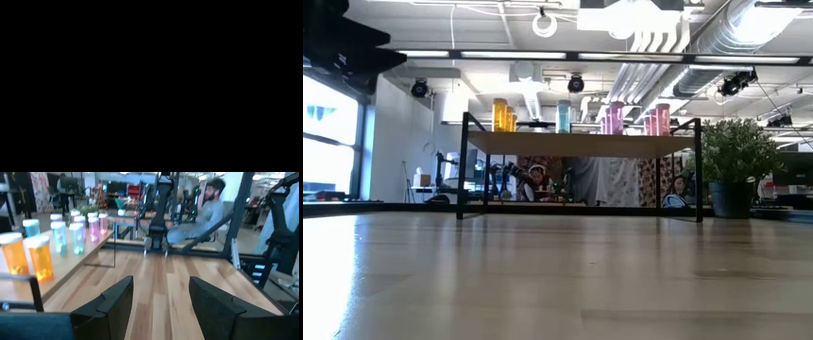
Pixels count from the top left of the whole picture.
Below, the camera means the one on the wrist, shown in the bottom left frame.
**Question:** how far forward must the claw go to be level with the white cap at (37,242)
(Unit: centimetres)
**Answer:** about 9.7 cm

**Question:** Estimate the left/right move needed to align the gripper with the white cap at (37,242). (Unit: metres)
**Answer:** left: 0.161 m

